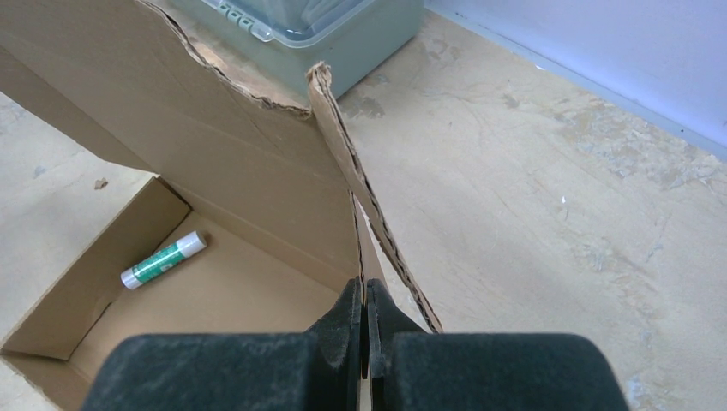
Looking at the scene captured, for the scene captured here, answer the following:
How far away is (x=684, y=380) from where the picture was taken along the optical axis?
28.9 centimetres

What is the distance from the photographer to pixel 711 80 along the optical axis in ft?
1.220

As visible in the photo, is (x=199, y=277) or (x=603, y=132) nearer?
(x=199, y=277)

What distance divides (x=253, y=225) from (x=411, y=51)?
32.6 centimetres

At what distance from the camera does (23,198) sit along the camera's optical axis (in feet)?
1.441

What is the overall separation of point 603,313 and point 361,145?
28.8 centimetres

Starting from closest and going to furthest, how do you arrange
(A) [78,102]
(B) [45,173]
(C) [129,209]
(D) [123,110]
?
(D) [123,110] < (A) [78,102] < (C) [129,209] < (B) [45,173]

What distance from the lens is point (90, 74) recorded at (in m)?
0.177

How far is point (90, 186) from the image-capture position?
17.21 inches

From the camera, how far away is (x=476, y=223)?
0.368 m

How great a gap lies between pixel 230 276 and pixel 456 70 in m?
0.359

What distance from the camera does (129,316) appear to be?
356mm

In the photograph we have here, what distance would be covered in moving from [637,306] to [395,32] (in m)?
0.383

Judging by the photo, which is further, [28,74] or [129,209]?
[129,209]

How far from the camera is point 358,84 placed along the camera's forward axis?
0.470 meters

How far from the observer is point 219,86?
12.4 centimetres

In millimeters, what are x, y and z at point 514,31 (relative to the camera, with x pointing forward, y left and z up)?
(490, -193, 237)

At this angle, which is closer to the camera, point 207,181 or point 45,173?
point 207,181

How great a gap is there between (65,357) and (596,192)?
0.534 metres

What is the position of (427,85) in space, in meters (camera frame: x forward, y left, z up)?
(0.459, -0.071, 0.153)

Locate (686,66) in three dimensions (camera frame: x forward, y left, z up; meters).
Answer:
(0.379, -0.326, 0.148)

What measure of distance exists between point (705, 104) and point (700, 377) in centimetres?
28.0

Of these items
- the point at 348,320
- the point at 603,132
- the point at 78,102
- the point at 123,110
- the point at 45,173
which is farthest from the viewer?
the point at 45,173
